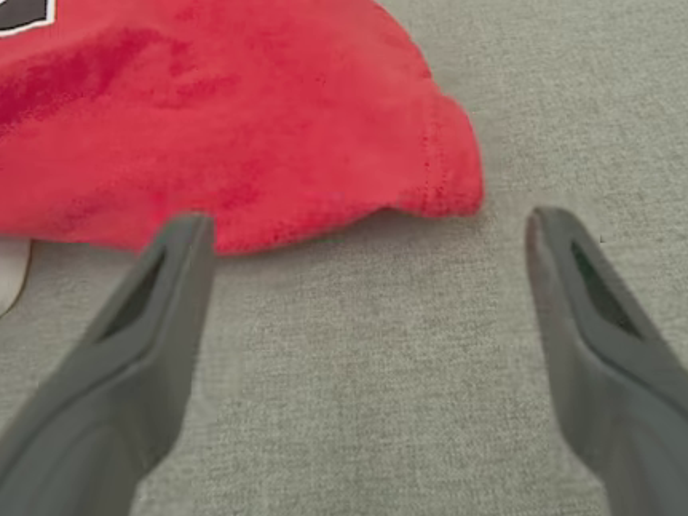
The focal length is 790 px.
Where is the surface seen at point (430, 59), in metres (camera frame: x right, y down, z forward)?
(0.038, -0.086, 0.331)

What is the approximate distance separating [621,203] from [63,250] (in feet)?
0.626

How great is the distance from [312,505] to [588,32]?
0.761 feet

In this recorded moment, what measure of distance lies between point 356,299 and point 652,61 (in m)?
0.161

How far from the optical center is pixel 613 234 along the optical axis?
0.236m

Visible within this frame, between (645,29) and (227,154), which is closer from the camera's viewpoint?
(227,154)

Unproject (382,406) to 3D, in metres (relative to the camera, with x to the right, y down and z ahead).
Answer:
(0.011, 0.040, 0.212)

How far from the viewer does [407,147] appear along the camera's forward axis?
0.235m

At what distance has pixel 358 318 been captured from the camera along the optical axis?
233 mm

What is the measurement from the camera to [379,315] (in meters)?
0.233

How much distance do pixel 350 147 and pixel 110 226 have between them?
0.078m

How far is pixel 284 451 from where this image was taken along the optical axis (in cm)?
20.9

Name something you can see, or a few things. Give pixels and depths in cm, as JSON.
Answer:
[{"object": "garment", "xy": [93, 90], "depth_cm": 25.8}]

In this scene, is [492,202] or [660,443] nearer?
[660,443]

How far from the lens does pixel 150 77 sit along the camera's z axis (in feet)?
0.853

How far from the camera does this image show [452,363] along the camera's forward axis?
8.51 inches

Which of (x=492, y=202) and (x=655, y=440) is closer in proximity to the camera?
(x=655, y=440)

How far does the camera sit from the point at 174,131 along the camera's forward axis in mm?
251
